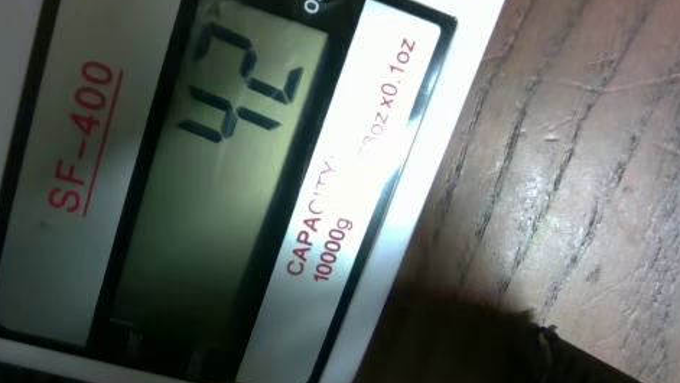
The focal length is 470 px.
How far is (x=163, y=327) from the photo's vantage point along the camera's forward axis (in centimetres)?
7.5

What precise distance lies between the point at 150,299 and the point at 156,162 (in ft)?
0.07

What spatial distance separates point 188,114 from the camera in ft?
0.23

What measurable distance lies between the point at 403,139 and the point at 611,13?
48 millimetres

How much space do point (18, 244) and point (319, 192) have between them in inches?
1.88

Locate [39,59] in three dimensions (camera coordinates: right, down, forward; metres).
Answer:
(-0.043, -0.019, 0.063)

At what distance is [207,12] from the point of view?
0.07 metres

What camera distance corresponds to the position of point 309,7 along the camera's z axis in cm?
6.9

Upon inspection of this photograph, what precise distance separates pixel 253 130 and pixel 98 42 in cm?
2.5

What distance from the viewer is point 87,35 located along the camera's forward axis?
64 millimetres

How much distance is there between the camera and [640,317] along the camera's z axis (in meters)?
0.10

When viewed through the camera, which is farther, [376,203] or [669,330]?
[669,330]

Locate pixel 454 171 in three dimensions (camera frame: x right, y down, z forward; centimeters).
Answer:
(2.1, -0.4, 9.1)

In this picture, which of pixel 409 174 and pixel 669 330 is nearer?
pixel 409 174

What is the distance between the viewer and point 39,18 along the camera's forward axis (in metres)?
0.06

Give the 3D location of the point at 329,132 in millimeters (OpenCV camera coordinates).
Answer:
(-2, -9, 74)

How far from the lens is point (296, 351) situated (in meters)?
0.08

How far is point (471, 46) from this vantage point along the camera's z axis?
75 mm

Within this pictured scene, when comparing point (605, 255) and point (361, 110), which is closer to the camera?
point (361, 110)

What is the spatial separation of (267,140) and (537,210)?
0.06 meters

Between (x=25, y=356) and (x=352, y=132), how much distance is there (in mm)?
65
